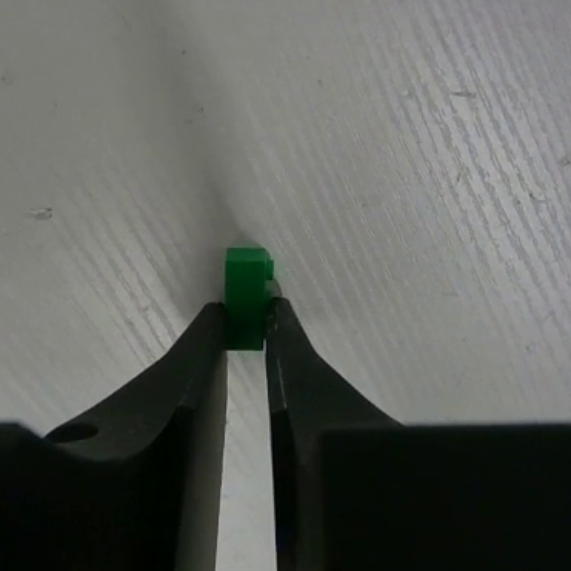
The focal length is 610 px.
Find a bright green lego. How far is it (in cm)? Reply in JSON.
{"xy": [248, 282], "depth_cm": 14.2}
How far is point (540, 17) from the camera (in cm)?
12.8
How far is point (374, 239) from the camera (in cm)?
14.5
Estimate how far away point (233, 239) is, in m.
0.146
